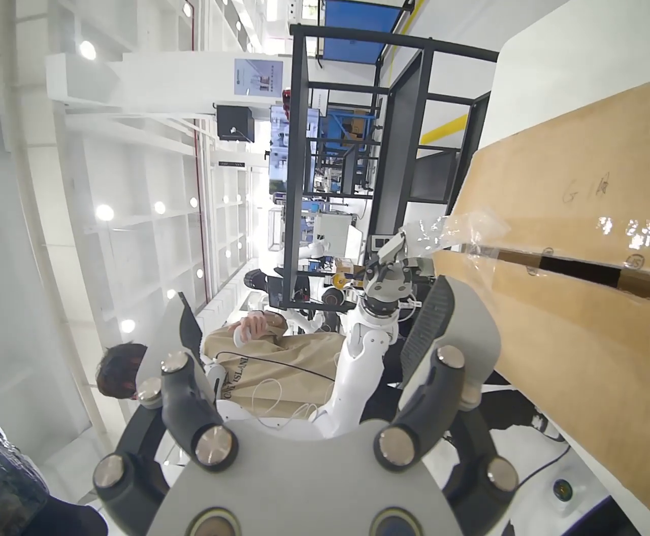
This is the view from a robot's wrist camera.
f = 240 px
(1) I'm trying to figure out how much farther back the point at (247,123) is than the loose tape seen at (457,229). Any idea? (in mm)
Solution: 2707 mm.
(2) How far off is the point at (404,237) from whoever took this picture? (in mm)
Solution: 343 mm.
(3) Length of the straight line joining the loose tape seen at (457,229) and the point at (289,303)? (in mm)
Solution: 601 mm.
